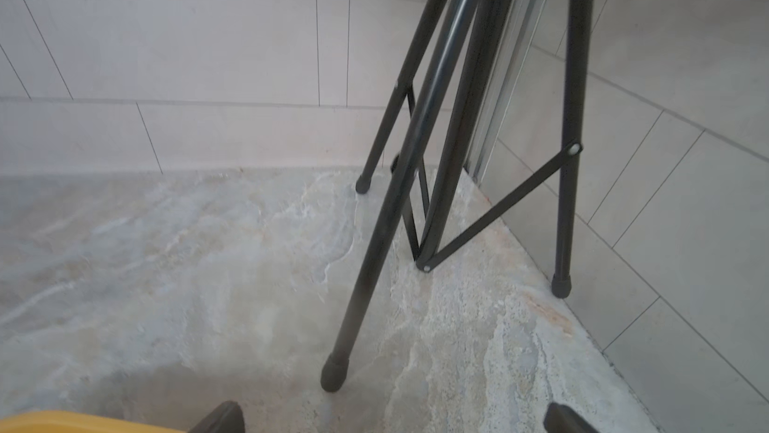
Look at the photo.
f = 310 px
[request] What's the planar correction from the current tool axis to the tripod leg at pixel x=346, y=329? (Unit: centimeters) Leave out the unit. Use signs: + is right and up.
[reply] [-3.3, -5.8]
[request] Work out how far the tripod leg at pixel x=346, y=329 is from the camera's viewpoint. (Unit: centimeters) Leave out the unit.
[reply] 21.2
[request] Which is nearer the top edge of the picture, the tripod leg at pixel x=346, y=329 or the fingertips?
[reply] the tripod leg at pixel x=346, y=329
